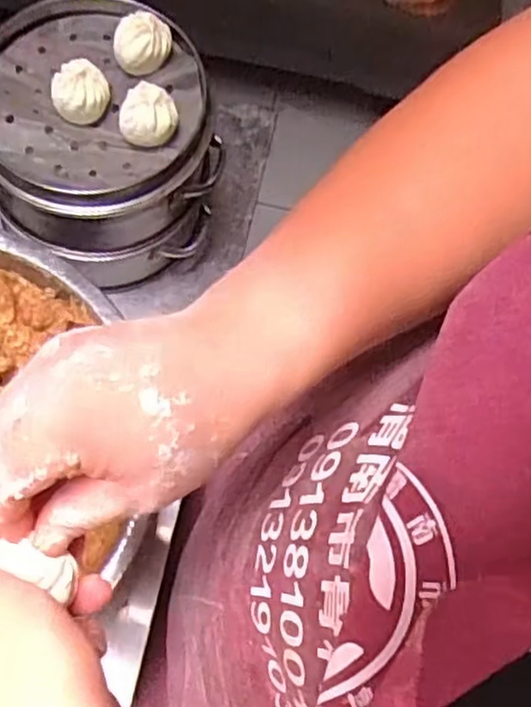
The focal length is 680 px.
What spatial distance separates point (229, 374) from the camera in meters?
0.254

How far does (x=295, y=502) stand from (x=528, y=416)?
0.141m

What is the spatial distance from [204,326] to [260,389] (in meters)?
0.032

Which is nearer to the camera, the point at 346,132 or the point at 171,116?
the point at 171,116

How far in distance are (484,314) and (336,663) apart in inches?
5.15

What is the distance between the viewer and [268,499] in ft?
1.201

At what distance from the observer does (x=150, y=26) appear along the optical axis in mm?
577

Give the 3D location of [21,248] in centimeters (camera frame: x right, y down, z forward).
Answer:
(-18.3, -7.6, 50.7)

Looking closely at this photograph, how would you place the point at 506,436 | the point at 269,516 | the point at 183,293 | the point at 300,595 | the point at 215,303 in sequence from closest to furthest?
the point at 506,436
the point at 215,303
the point at 300,595
the point at 269,516
the point at 183,293

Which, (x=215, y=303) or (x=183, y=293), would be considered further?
(x=183, y=293)

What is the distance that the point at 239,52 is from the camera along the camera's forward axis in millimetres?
1654

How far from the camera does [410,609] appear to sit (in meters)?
0.208

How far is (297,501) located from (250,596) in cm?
5.9

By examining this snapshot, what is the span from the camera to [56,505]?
256mm

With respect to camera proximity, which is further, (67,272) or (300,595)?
(67,272)

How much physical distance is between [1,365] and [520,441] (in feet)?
1.239

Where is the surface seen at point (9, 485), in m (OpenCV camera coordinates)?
(-0.093, 0.047, 0.231)

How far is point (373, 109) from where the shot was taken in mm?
1792

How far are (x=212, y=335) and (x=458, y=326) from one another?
0.288 feet

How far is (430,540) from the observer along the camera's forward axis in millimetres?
216

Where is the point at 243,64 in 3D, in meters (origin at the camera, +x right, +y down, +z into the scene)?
(-0.063, -0.631, 1.683)

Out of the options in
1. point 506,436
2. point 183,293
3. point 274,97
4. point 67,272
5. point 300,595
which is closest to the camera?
point 506,436

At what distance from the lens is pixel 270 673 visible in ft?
1.084
